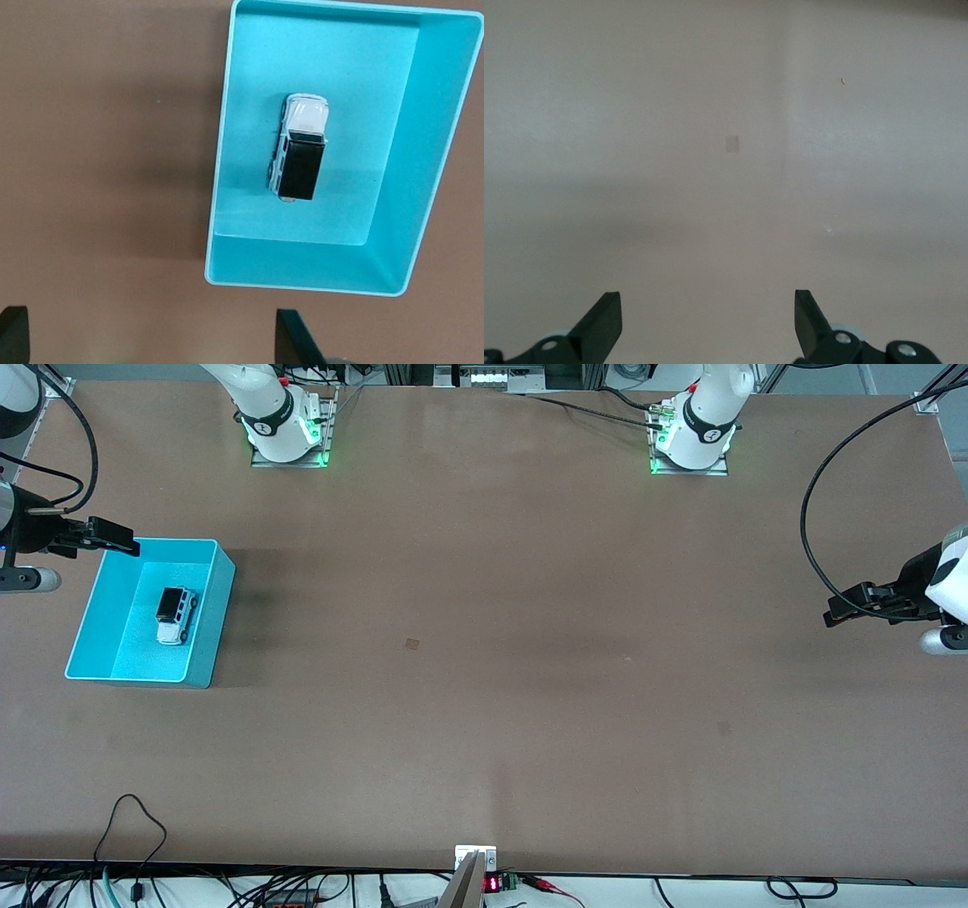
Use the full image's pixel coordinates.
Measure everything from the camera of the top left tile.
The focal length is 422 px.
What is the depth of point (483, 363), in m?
0.66
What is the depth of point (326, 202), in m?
0.57
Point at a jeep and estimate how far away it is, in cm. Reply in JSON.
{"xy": [300, 147], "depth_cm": 47.8}
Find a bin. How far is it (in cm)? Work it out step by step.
Location: (443, 142)
Edge pixels: (218, 135), (446, 158)
Apparent size = sqrt((446 - 218)**2 + (158 - 135)**2) = 229 px
Actual size ~ 25.3 cm
Depth = focal length * actual size / apparent size = 422 * 25.3 / 229 = 46.6 cm
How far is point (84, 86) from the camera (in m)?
0.52
